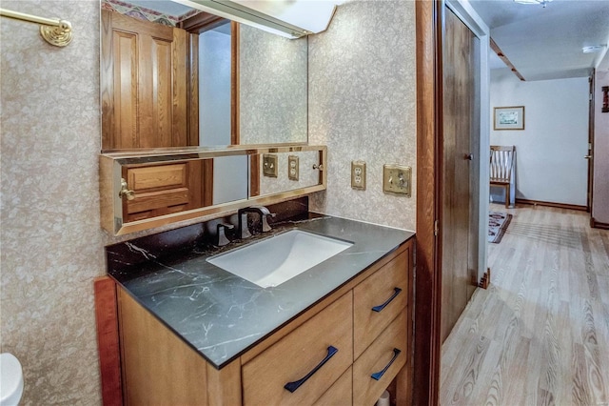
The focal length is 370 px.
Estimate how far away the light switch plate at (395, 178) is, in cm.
147.9
